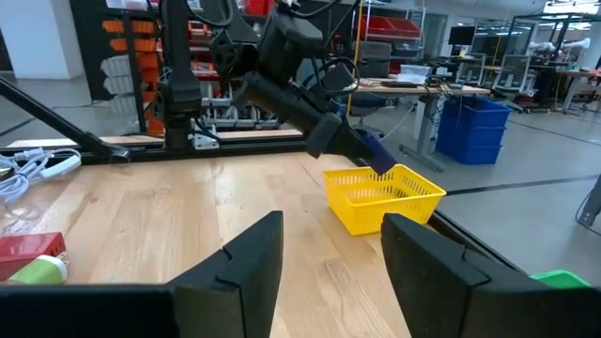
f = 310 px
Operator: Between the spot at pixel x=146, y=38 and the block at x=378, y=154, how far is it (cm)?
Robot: Best guess: 261.9 centimeters.
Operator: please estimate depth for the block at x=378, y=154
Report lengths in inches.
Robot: About 17.6 inches from the camera.
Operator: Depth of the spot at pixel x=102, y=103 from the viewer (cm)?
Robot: The spot at pixel x=102, y=103 sits about 358.2 centimeters away.
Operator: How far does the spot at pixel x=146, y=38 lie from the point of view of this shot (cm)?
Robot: Roughly 242.0 centimeters.
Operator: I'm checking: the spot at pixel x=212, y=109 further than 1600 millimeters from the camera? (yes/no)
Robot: yes
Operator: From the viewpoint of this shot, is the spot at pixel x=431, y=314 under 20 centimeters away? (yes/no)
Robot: yes
